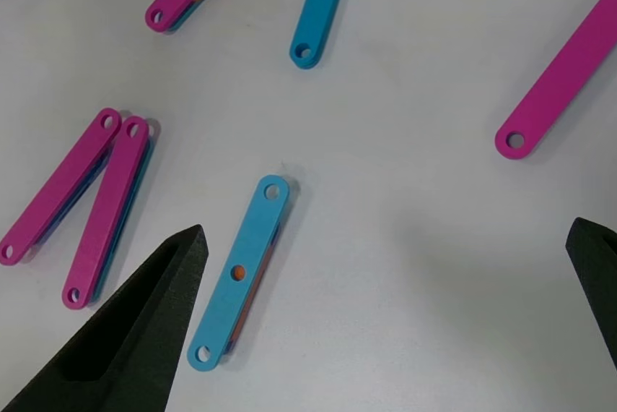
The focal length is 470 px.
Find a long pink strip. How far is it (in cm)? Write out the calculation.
Pixel: (131, 141)
Edge pixels: (72, 309), (140, 118)
Size in the image = √((140 - 72)² + (309 - 118)²) = 203 px
Physical size ≈ 12.9 cm
Distance = focal length × physical size / size in the image = 470 × 12.9 / 203 = 29.9 cm
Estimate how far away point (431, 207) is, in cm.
25.6
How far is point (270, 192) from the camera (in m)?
0.27
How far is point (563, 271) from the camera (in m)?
0.23
